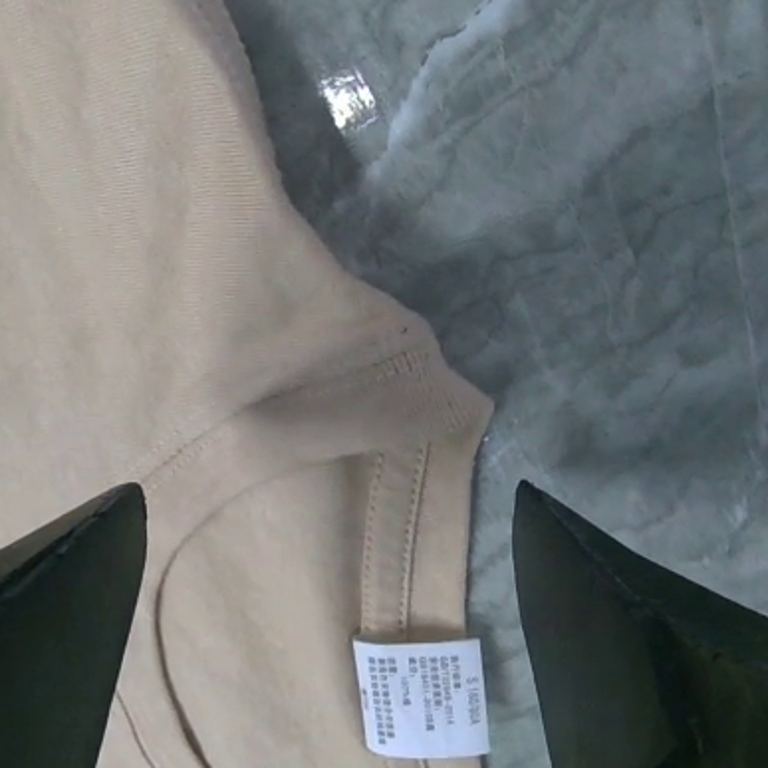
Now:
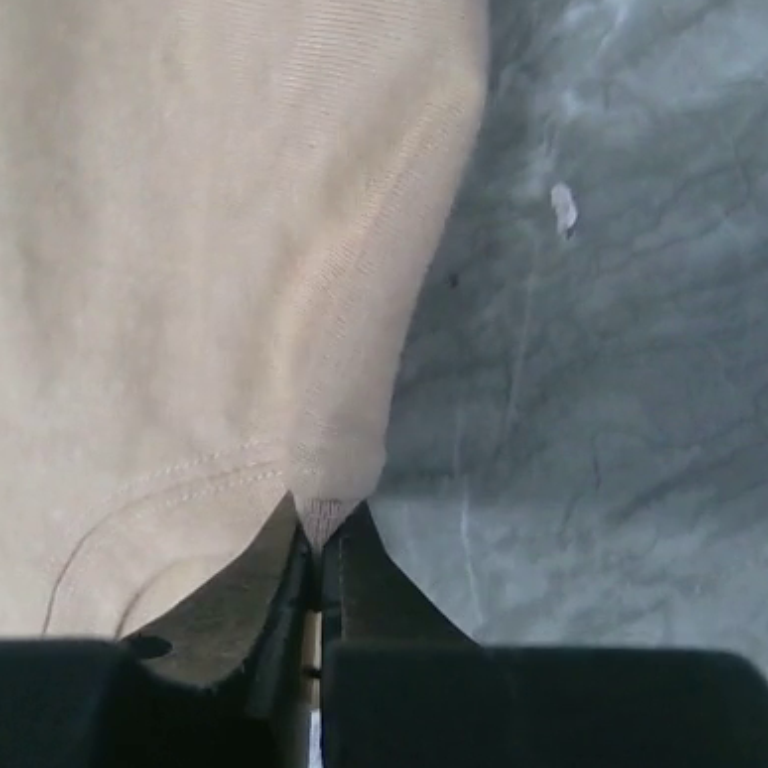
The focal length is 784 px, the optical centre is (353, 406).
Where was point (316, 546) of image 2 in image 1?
on the gripper
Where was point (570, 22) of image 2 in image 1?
[339, 210]
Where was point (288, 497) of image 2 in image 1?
moved
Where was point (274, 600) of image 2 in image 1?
on the gripper
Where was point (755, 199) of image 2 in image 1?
[508, 322]
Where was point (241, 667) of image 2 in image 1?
on the gripper
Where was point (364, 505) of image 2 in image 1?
on the gripper
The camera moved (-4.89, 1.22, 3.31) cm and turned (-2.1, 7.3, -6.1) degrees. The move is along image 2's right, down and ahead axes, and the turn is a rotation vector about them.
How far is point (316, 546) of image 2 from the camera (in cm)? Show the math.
In image 1: it moves with the camera, so can't triangulate
Depth by eye ≈ 10.9 cm
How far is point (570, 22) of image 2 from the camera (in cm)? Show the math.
In image 1: (339, 210)
Lens distortion: small
Without the rotation = (339, 210) rotated by (2.1, -7.3, 6.1) degrees = (261, 172)
Shift in x = 261 − 570 = -309 px
Pixels from centre = 261 − 353 = -92 px
Depth = (focal length × move right − pixels from centre × move ahead) ÷ shift = (784 × (-4.89) − (-92) × 3.31) ÷ (-309) = (-3833.76 − (-304.52)) ÷ (-309) = -3529.24 ÷ (-309) = 11.4 cm
